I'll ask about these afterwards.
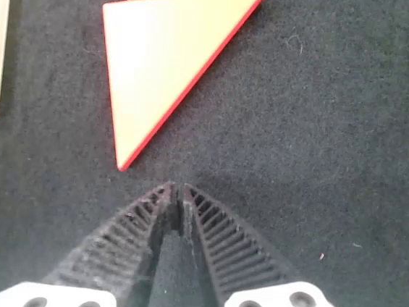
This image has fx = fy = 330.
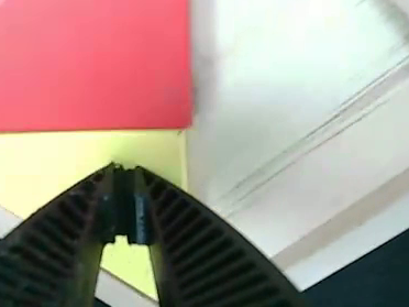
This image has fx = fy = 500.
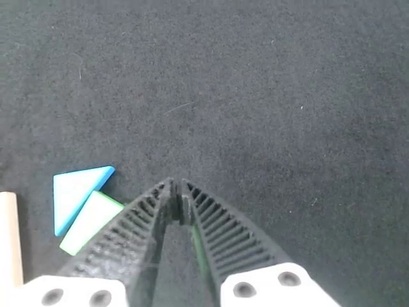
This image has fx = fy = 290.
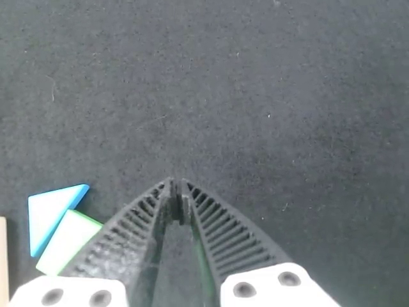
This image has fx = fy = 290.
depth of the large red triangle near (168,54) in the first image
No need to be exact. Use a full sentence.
Relative to the camera, the large red triangle near (168,54) in the first image sits at a depth of 0.13 meters.
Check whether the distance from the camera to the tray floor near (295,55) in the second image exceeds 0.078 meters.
Yes
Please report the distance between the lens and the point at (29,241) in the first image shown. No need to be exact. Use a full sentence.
Seen from the camera, the point at (29,241) in the first image shown lies at a depth of 0.14 meters.
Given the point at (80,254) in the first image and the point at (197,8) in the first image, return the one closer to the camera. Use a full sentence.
Of the two, the point at (80,254) in the first image and the point at (197,8) in the first image, the one nearest the camera is the point at (80,254) in the first image.
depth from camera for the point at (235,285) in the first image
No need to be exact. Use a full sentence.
The z-distance from the camera to the point at (235,285) in the first image is 0.08 meters.
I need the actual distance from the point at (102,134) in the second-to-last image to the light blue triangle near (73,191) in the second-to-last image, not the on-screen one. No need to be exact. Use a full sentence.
A string stretched from the point at (102,134) in the second-to-last image to the light blue triangle near (73,191) in the second-to-last image would measure 0.04 meters.
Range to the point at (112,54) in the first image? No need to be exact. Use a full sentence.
In camera coordinates, the point at (112,54) in the first image has a depth of 0.13 meters.
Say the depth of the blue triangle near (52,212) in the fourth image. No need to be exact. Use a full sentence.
The depth of the blue triangle near (52,212) in the fourth image is 0.17 meters.
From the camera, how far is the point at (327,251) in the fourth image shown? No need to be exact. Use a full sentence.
The distance between the lens and the point at (327,251) in the fourth image shown is 0.16 meters.
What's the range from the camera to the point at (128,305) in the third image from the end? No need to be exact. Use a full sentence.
The point at (128,305) in the third image from the end lies at roughly 0.17 meters from the camera.
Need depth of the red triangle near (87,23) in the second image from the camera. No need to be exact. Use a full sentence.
The z-distance from the camera to the red triangle near (87,23) in the second image is 0.11 meters.
